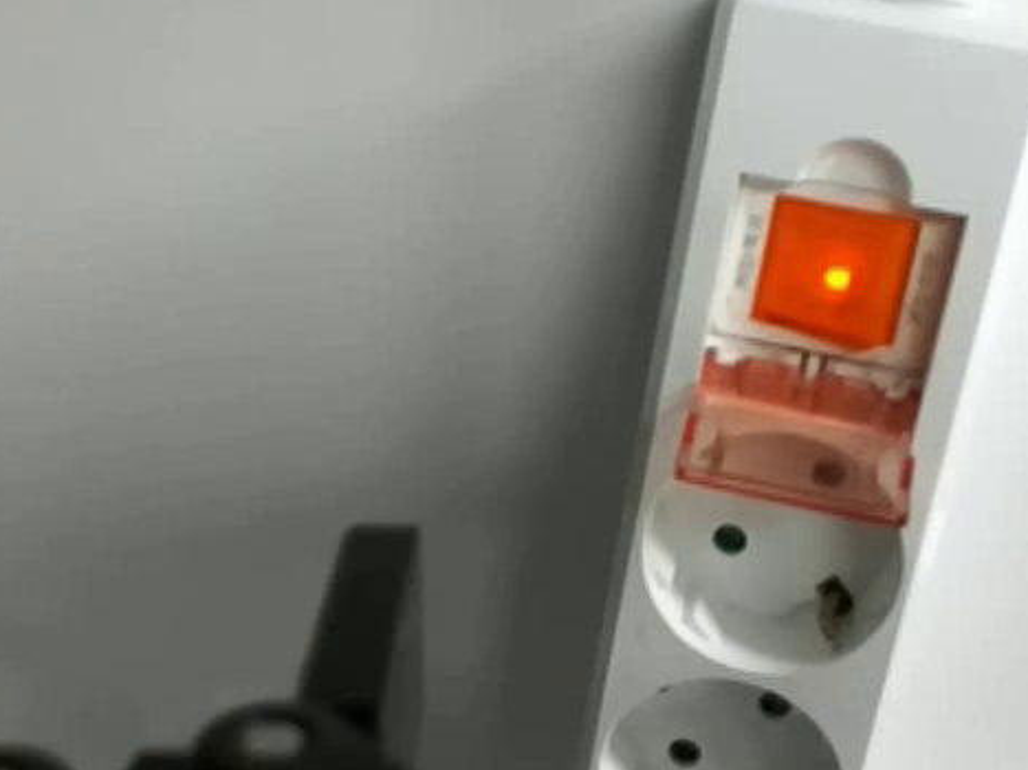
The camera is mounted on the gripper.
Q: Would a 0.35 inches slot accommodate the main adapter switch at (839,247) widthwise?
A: no
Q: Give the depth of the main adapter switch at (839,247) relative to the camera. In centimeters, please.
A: 23.4 centimeters.
